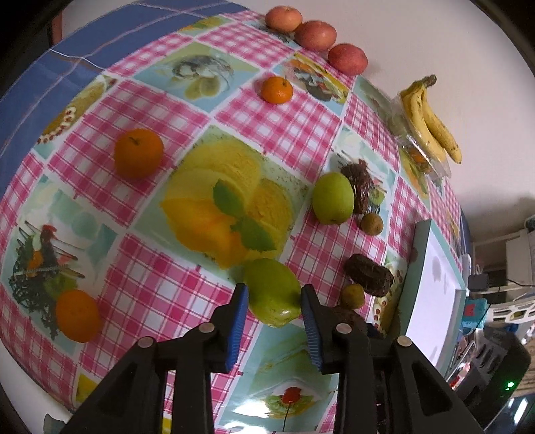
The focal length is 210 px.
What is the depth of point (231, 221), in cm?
15.7
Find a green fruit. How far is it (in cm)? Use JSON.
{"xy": [274, 286], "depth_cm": 11.8}
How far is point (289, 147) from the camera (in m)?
0.193
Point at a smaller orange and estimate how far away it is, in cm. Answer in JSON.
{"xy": [277, 91], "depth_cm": 17.5}
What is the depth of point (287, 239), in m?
0.175
